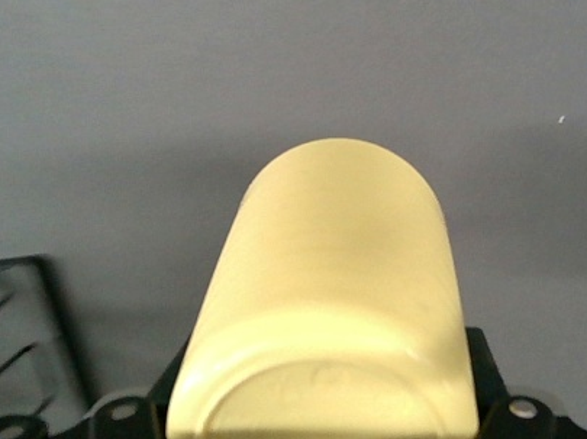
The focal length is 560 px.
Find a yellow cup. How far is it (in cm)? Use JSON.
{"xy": [325, 396], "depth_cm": 10.4}
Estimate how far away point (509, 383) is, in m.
0.341
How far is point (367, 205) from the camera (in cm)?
14.3
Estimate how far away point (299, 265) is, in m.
0.115
